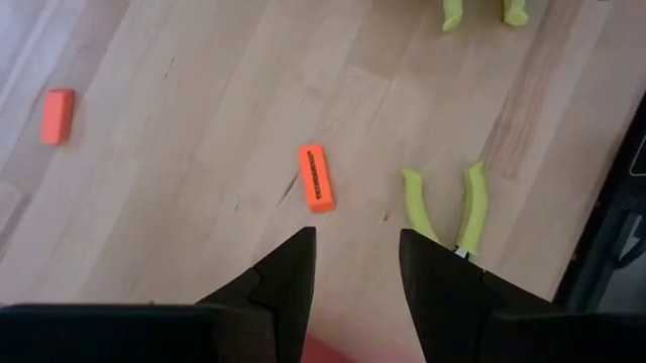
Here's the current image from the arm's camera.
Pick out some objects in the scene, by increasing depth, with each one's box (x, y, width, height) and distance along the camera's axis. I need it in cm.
1. black plastic object: [554, 97, 92, 215]; 25.2 cm
2. pliers with green handles: [402, 161, 87, 97]; 25.3 cm
3. orange eraser: [299, 145, 36, 68]; 28.3 cm
4. orange eraser: [41, 89, 34, 56]; 32.2 cm

